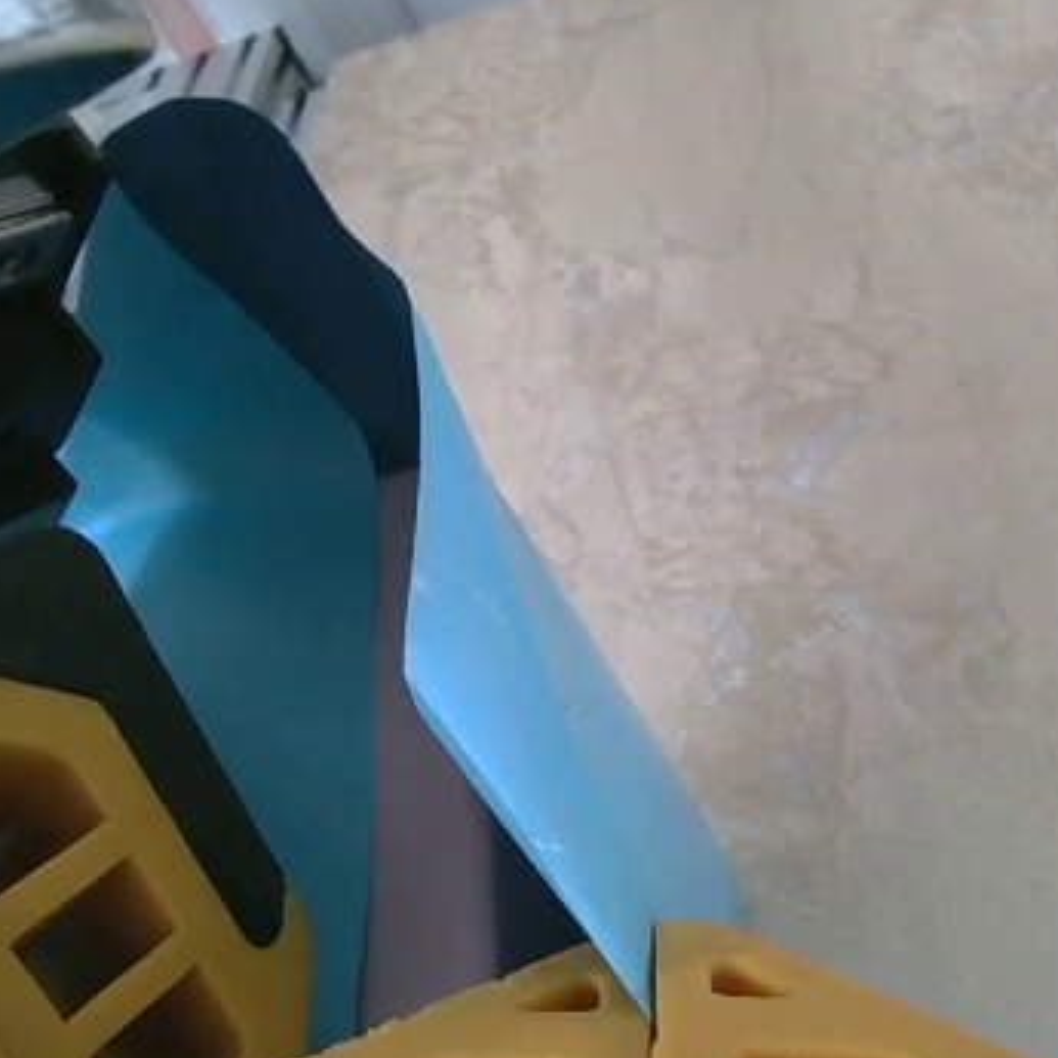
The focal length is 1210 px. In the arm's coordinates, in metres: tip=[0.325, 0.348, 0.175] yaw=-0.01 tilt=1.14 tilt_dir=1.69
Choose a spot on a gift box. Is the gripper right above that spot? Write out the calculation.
Gift box: at (421, 838)
Where the gripper would land: (664, 986)
Gap right in the image ~ -0.034 m
Gap up in the image ~ 0.025 m
Image right, in the arm's axes = (cos(yaw), sin(yaw)) = (cos(-0.01), sin(-0.01)) = (1.000, -0.010)
Image up, in the arm's axes = (-sin(yaw), cos(yaw)) = (0.010, 1.000)
Move = gap right * image right + gap up * image up = -0.034 * (1.000, -0.010) + 0.025 * (0.010, 1.000) = (-0.034, 0.025) m
Target = tip + move = (0.325, 0.348) + (-0.034, 0.025) = (0.291, 0.373) m
Length of the move = sqrt((-0.034)**2 + 0.025**2) = 0.042 m
Lined up (within 0.02 m)? 0.042 >= 0.02, so no
